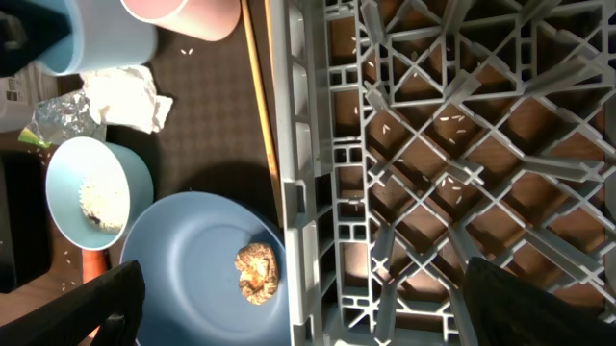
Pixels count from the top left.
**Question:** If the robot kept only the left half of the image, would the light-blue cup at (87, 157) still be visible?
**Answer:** Yes.

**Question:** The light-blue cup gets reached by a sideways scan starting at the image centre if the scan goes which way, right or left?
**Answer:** Left.

